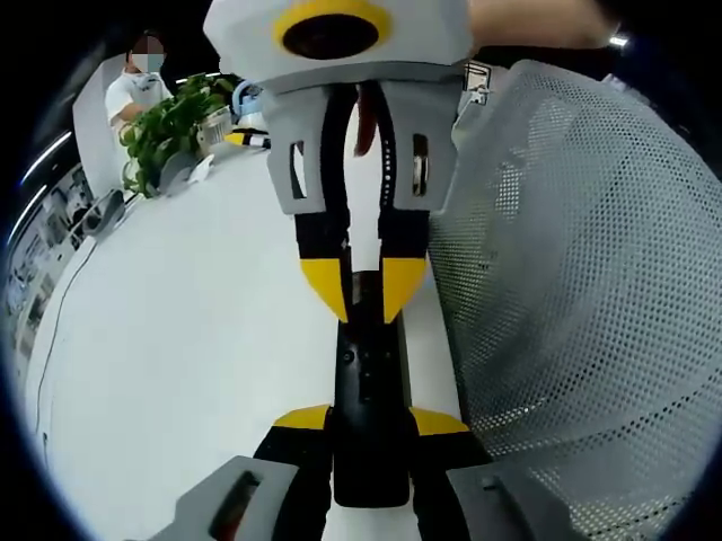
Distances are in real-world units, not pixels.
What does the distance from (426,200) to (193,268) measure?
239 millimetres

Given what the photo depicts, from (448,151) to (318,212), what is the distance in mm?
61

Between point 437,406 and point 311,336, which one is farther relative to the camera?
point 311,336

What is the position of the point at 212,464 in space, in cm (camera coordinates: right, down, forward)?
(-10.0, 10.7, 9.1)

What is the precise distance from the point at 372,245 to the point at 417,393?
136 millimetres

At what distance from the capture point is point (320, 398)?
127mm

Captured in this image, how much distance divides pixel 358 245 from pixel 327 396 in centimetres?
13.5

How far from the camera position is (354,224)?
23.6 centimetres

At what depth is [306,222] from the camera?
0.10 m

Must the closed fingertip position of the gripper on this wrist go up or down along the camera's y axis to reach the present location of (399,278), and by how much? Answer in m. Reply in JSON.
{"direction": "up", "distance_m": 0.056}

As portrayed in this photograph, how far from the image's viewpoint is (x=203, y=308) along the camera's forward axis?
0.549 ft

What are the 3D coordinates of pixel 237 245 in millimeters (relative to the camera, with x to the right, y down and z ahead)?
(-145, -48, 219)

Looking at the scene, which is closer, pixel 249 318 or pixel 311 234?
pixel 311 234

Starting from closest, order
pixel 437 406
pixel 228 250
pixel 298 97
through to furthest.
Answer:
pixel 298 97 → pixel 437 406 → pixel 228 250

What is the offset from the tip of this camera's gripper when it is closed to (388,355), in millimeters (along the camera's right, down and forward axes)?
(10, -15, 2)

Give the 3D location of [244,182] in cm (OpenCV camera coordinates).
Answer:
(-22.3, -18.6, 33.2)

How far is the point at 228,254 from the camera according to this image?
0.21 metres

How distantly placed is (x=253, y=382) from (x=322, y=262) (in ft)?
0.30

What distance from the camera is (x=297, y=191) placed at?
9.3 centimetres

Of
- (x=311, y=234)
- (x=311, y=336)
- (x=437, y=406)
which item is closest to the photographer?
(x=311, y=234)

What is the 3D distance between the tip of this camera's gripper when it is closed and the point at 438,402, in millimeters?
43

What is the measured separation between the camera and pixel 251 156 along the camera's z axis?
0.44m

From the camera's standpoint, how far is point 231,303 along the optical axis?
17.1 cm

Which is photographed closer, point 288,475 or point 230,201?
point 288,475

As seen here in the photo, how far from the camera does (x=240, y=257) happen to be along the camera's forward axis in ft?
0.68

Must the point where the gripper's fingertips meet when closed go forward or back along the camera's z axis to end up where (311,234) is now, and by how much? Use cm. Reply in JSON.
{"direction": "back", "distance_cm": 2.1}

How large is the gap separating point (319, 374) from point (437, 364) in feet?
0.24
